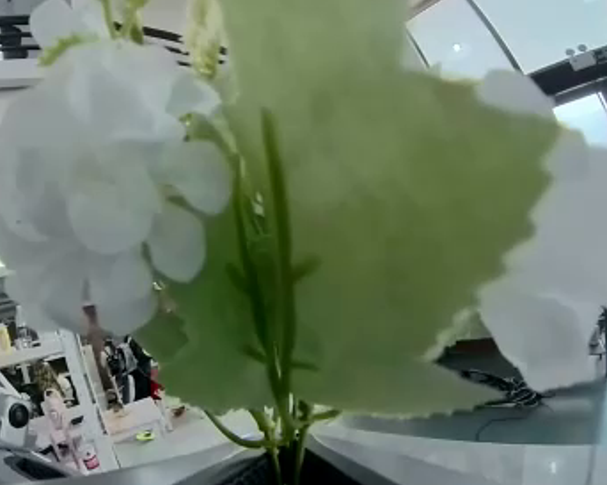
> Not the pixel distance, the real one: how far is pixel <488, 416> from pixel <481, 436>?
0.22 m
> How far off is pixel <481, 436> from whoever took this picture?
1.14 m
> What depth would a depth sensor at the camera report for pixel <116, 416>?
1.60 m
